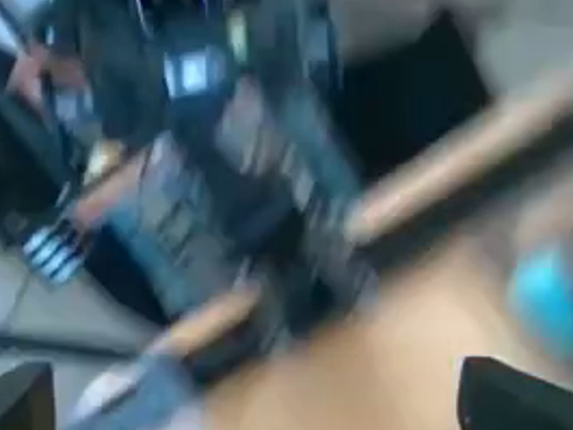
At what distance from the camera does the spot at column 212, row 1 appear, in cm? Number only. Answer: 45.2
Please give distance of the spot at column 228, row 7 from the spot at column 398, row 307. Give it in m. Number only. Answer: 0.351
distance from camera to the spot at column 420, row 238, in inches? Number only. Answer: 29.0
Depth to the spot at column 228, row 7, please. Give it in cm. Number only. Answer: 45.1
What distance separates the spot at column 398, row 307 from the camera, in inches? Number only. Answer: 26.9
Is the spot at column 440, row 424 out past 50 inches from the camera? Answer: Nope.
